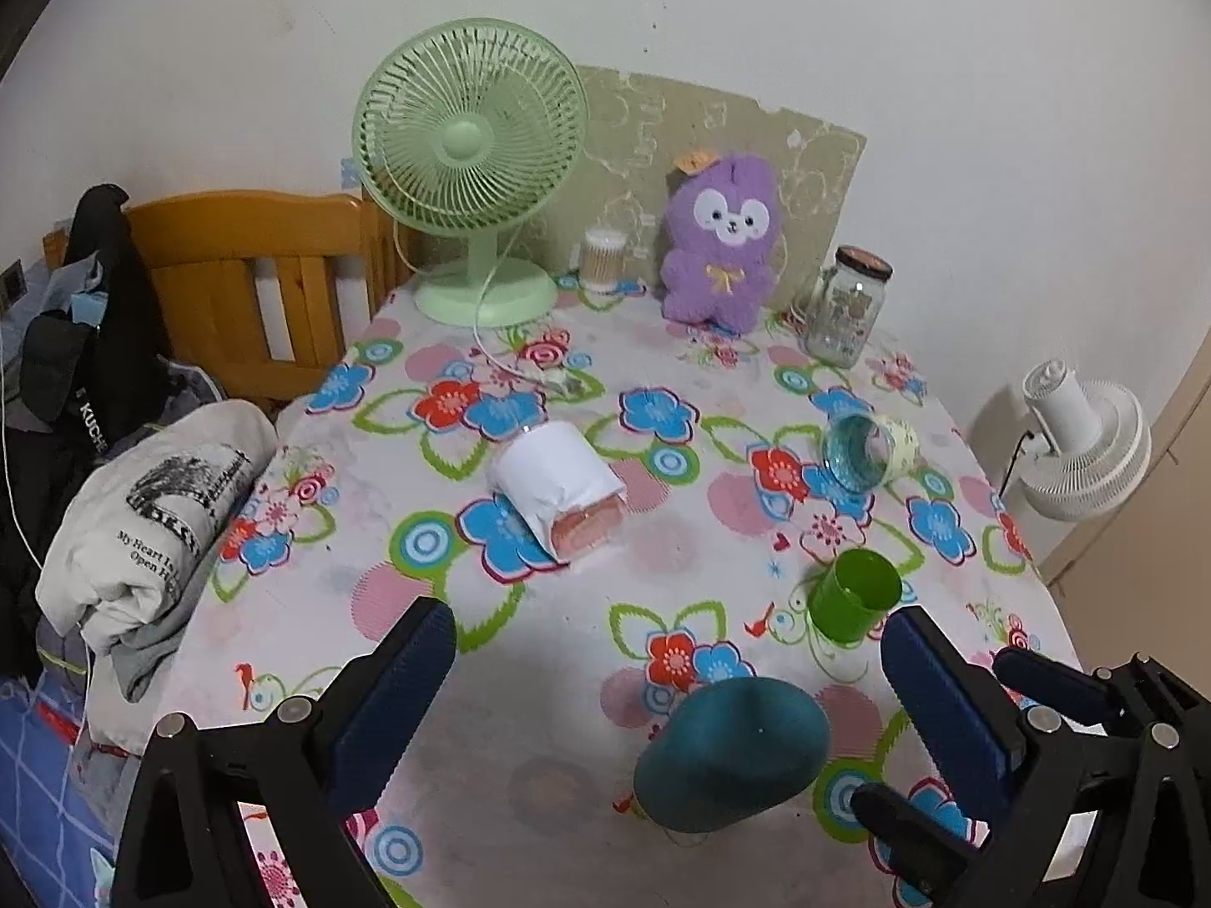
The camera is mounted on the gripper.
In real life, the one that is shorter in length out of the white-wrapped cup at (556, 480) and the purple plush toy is the white-wrapped cup.
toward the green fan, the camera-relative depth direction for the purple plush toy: closer
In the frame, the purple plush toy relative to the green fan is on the right.
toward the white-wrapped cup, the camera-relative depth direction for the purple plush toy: closer
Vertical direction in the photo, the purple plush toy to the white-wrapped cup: down.
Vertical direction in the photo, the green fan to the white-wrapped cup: down.
